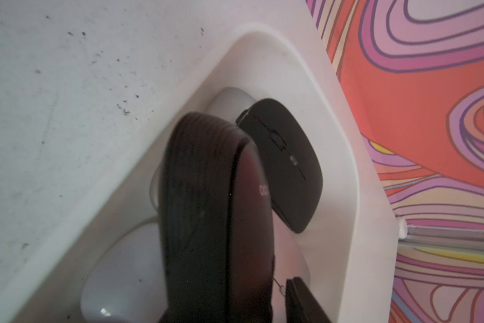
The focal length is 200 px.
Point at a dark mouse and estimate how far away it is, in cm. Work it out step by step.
Position in the image: (292, 167)
Endpoints: (260, 100), (310, 220)
Apparent size = √((310 - 260)² + (220 - 100)²) = 130 px
Real size ≈ 10.2 cm
Depth = focal length · real size / apparent size = 200 · 10.2 / 130 = 15.7 cm
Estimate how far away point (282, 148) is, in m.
0.137
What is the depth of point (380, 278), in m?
0.361
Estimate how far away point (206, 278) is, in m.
0.053
